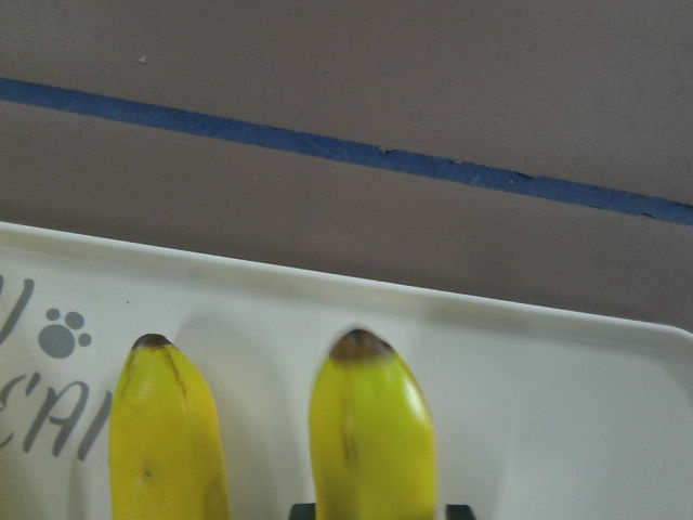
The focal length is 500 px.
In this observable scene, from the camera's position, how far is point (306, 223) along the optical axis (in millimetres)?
210

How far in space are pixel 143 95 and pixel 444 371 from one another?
0.559 feet

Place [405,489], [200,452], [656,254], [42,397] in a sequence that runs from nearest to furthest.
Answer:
[405,489] → [200,452] → [42,397] → [656,254]

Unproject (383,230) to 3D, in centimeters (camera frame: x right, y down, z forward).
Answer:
(1.5, -1.4, 21.2)

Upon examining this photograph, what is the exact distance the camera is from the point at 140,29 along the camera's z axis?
218 millimetres

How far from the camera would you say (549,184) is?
0.720 feet

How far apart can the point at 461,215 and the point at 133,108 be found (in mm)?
146

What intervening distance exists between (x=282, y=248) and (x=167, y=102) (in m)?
0.08

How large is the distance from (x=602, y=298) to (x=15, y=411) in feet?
0.79

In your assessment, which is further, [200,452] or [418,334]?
[418,334]

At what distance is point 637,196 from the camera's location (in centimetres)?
22.1

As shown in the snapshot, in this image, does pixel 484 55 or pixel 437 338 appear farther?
pixel 484 55

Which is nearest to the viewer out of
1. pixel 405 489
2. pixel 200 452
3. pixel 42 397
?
pixel 405 489

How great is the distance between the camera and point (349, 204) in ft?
0.70

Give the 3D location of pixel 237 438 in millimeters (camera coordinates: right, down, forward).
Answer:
(-42, 68, 195)

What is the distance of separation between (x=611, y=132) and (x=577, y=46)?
43 millimetres

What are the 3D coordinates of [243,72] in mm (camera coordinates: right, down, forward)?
(-45, -83, 218)

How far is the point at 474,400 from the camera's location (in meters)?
0.20

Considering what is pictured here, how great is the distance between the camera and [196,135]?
21.3cm

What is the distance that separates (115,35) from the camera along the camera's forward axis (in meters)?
0.22

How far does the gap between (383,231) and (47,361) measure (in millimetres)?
142

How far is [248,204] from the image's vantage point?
210mm

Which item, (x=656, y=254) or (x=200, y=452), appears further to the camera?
(x=656, y=254)
